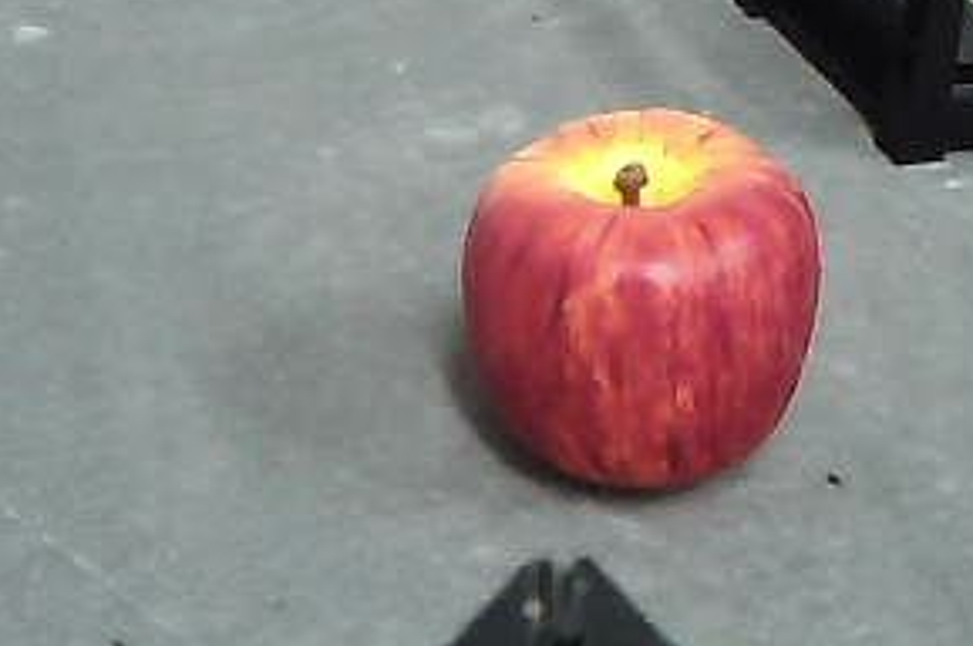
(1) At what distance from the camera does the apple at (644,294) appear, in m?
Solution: 0.277 meters
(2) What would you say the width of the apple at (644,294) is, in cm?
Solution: 6.9 centimeters
